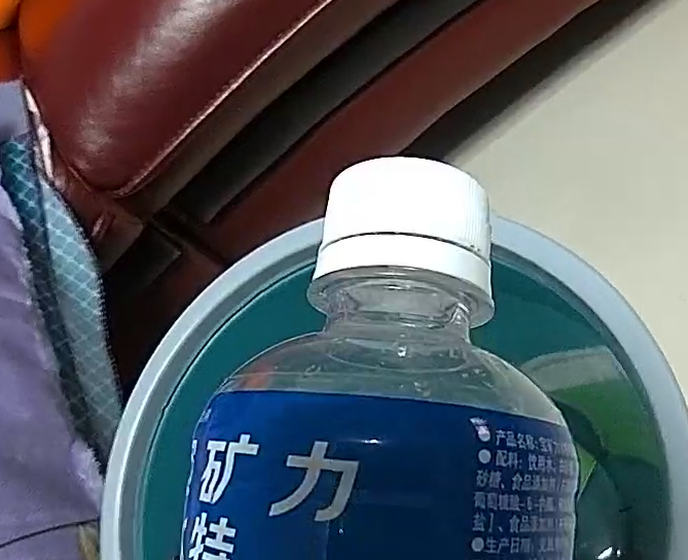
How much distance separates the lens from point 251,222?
2.060 feet

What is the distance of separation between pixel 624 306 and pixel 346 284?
121 mm

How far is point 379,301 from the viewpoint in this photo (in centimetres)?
10.5

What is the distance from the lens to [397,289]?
10.4cm

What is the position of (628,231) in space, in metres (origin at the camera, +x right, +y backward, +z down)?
(0.311, -0.650, -0.064)

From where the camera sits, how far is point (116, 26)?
0.48 meters

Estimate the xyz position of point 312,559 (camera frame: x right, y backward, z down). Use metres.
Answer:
(-0.004, -0.073, 0.034)

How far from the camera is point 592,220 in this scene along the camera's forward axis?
26.49 inches

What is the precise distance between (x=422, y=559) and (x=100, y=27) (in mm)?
535

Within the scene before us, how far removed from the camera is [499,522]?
0.255ft

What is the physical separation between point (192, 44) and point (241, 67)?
0.04m

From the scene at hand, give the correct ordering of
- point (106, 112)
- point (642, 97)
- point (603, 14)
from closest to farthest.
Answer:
point (106, 112) → point (642, 97) → point (603, 14)

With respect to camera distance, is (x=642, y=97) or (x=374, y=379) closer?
(x=374, y=379)

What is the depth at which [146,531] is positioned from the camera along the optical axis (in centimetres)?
25.0

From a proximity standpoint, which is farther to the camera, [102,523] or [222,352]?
[222,352]

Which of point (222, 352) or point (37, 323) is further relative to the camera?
point (37, 323)

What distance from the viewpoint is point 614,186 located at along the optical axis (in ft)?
2.23

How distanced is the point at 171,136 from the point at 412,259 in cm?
42.4

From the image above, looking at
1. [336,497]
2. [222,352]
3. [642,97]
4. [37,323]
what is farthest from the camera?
[642,97]

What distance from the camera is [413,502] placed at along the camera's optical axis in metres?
0.07

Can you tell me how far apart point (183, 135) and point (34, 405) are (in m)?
0.26

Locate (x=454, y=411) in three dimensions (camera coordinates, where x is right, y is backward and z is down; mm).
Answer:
(15, -82, 17)

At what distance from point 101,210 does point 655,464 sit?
443 mm
